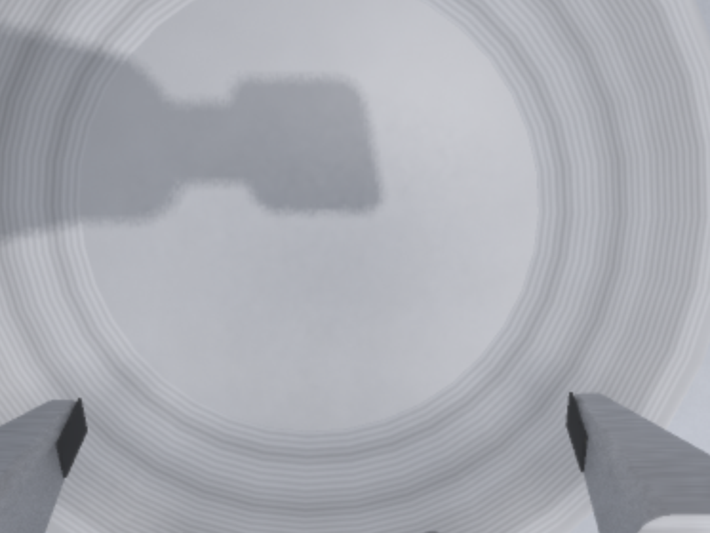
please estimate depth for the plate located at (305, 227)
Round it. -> Estimated at 9 in.
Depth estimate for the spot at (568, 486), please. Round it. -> I'd say 9 in.
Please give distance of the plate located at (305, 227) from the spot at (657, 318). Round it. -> It comes to 4 in.
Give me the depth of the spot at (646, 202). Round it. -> 9 in, roughly.
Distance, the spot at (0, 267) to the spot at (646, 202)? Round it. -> Estimated: 6 in.
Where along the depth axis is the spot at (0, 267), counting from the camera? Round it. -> Approximately 9 in.
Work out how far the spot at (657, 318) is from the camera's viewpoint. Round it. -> The depth is 9 in.
